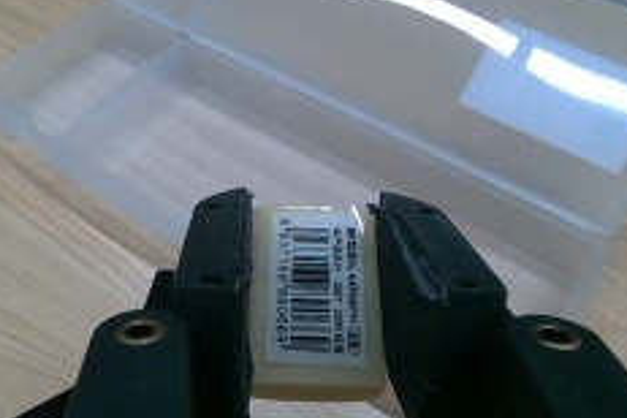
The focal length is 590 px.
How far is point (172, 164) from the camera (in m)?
0.22
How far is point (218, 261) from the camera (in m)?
0.08
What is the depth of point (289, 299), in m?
0.10
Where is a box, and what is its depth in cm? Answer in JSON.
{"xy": [327, 55], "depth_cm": 22.1}
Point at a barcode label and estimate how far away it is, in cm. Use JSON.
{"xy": [316, 313], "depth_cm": 9.4}
